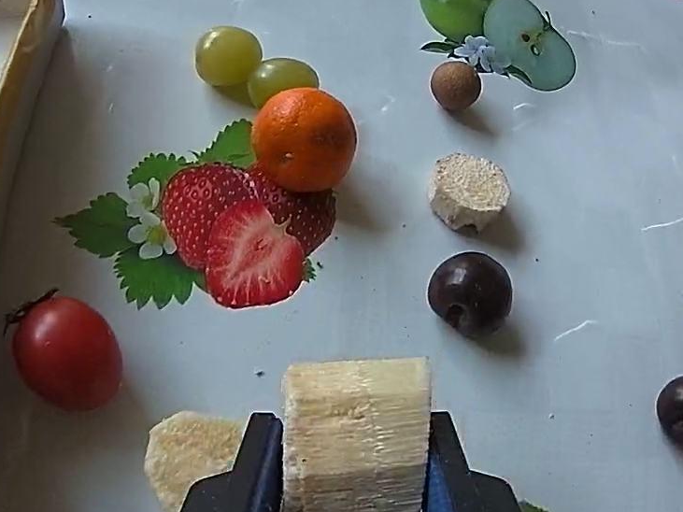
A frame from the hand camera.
Planning a pinch grasp: is the orange mandarin narrower than the 7.2 centimetres finger gap? Yes or no?
Yes.
How far does the orange mandarin lie from the point of view of this shot? I need it in cm.
17.9 centimetres.
